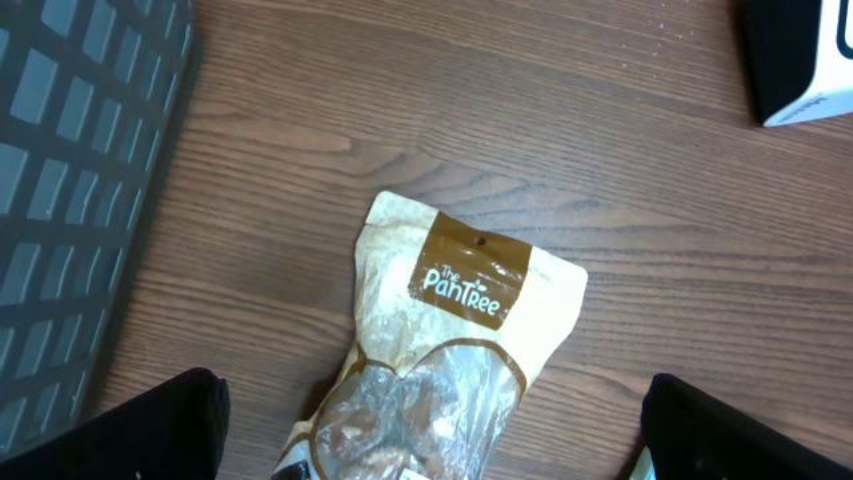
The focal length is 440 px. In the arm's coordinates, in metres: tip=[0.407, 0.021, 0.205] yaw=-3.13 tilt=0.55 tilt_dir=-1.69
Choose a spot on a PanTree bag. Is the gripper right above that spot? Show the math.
PanTree bag: at (469, 298)
Going straight down, the gripper lands at: (403, 320)
Gap right in the image ≈ 0.042 m
Gap up in the image ≈ 0.015 m
Image right, in the arm's axes = (cos(yaw), sin(yaw)) = (cos(-3.13), sin(-3.13)) = (-1.000, -0.012)
Image up, in the arm's axes = (-sin(yaw), cos(yaw)) = (0.012, -1.000)
Move = gap right × image right + gap up × image up = 0.042 × (-1.000, -0.012) + 0.015 × (0.012, -1.000) = (-0.042, -0.016) m
Goal = tip + move = (0.407, 0.021) + (-0.042, -0.016) = (0.365, 0.005) m
Length of the move = √((-0.042)² + (-0.016)²) = 0.045 m
Lined up (within 0.02 m)? 0.045 ≥ 0.02, so no
